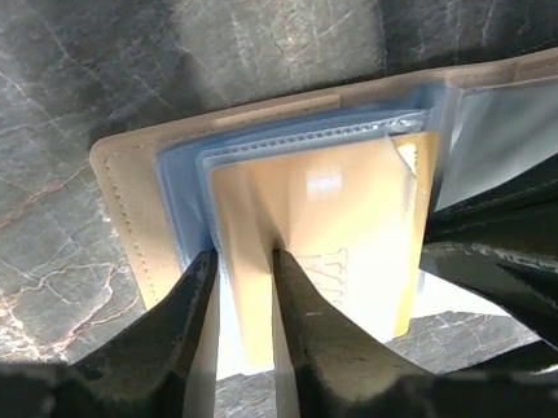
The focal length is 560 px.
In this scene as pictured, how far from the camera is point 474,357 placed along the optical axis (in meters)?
0.254

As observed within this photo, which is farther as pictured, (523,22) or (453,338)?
(453,338)

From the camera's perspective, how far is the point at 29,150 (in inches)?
4.70

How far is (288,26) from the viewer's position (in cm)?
11.7

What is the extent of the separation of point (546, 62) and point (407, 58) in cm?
3.6

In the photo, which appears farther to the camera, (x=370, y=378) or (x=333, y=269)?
(x=333, y=269)

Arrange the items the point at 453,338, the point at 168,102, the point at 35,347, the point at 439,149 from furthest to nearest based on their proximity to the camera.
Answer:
the point at 453,338
the point at 35,347
the point at 439,149
the point at 168,102

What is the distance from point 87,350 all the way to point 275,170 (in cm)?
8.9

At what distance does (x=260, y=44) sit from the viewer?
0.387 ft

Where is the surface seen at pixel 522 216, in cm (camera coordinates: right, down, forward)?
(5.2, 0.2, 12.3)

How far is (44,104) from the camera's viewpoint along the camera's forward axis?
11.3 cm

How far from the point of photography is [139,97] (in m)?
0.118

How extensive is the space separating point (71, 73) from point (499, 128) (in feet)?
0.346

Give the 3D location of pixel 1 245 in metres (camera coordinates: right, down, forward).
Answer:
(-0.068, 0.009, 0.135)

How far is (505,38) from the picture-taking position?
0.135m

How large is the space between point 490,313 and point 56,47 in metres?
0.188

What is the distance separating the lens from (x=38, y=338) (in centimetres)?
16.3

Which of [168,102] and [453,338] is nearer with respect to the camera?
[168,102]

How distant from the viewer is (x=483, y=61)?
13.9 cm

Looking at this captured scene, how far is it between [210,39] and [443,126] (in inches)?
2.42

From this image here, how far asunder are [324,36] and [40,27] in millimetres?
58

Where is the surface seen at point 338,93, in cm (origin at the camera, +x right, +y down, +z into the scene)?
(1.4, -2.7, 12.9)

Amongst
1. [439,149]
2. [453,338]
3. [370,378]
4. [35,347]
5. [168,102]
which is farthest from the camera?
[453,338]
